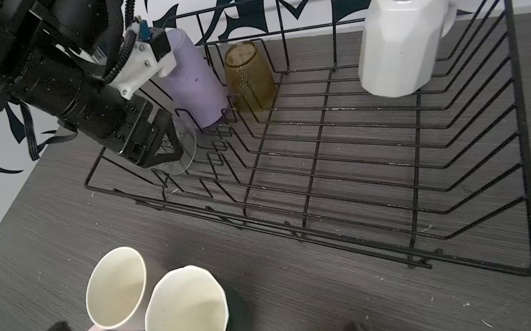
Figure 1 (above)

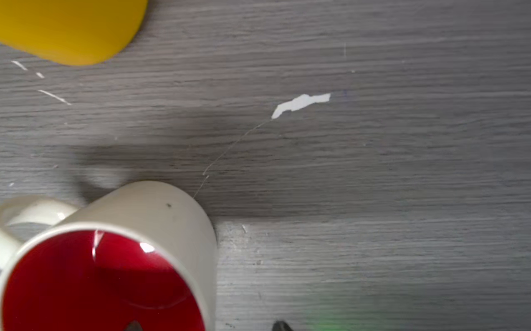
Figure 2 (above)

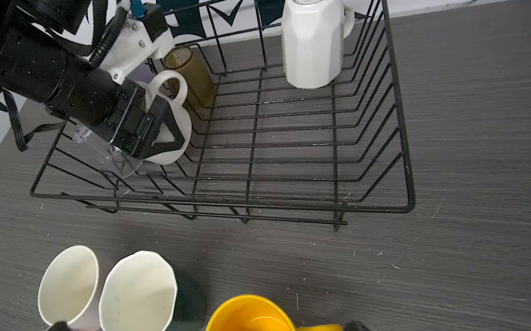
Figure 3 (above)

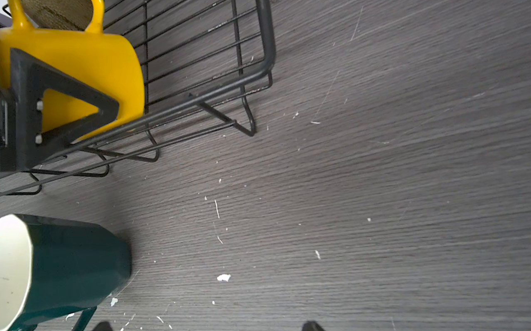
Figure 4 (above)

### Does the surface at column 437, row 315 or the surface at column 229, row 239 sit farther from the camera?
The surface at column 229, row 239.

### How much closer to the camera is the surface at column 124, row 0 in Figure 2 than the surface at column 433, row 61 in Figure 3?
34.5 cm.

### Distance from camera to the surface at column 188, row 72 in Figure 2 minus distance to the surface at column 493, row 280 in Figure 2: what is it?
-4.6 cm.

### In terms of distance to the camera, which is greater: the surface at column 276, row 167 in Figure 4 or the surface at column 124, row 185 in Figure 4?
The surface at column 124, row 185 in Figure 4.

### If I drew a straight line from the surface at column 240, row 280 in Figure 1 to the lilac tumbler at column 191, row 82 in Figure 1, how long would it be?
27.1 cm.

